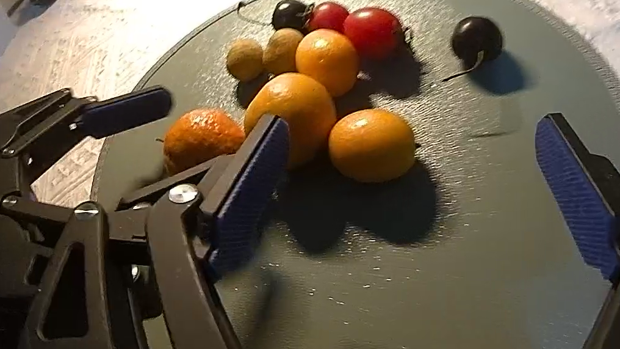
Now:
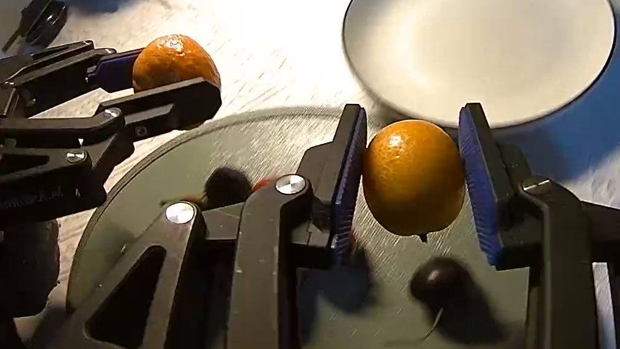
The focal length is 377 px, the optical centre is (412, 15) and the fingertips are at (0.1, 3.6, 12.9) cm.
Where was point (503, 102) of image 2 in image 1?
out of view
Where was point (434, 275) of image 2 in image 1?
[466, 26]
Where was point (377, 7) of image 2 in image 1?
out of view
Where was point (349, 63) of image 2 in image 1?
out of view
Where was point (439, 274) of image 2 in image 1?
[470, 23]
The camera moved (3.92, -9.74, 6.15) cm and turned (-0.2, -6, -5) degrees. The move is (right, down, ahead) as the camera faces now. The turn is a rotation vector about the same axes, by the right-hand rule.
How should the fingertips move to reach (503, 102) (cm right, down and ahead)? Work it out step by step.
Same point in image 1: out of view, so can't triangulate
Estimated depth ≈ 21.0 cm
Right of the camera ≈ 5.3 cm
Down from the camera ≈ 5.0 cm
From the fingertips = (right, down, depth) - fingertips = (5.3, 5.0, 21.0) - (0.1, 3.6, 12.9) = (5.2, 1.4, 8.1) cm
Between the fingers? no
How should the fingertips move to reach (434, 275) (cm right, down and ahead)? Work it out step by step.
Same point in image 1: (466, 26)
Lens distortion: too large to triangulate
Estimated depth ≈ 12.6 cm
Right of the camera ≈ 0.9 cm
Down from the camera ≈ 10.5 cm
From the fingertips = (right, down, depth) - fingertips = (0.9, 10.5, 12.6) - (0.1, 3.6, 12.9) = (0.8, 6.9, -0.3) cm
Between the fingers? no
